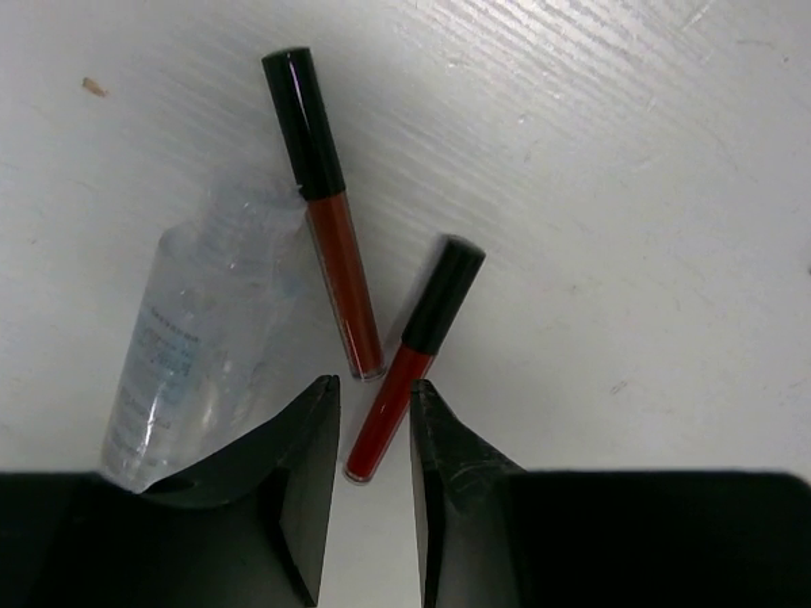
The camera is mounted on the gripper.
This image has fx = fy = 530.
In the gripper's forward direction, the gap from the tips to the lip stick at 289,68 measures 5.6 centimetres.
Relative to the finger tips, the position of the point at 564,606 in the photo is lower.
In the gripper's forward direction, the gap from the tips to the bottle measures 1.2 centimetres.
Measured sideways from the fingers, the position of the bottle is 4.2 centimetres left.
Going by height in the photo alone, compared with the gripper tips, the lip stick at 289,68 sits higher.
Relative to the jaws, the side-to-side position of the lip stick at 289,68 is 2.1 centimetres left.
